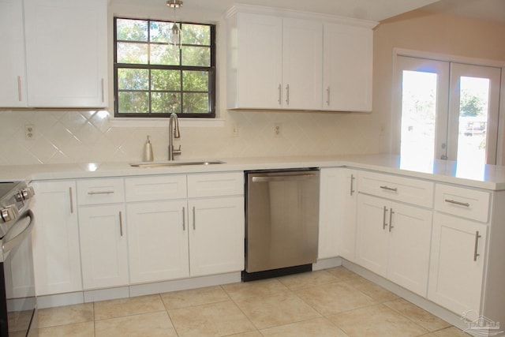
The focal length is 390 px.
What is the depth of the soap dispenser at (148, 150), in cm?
305.9
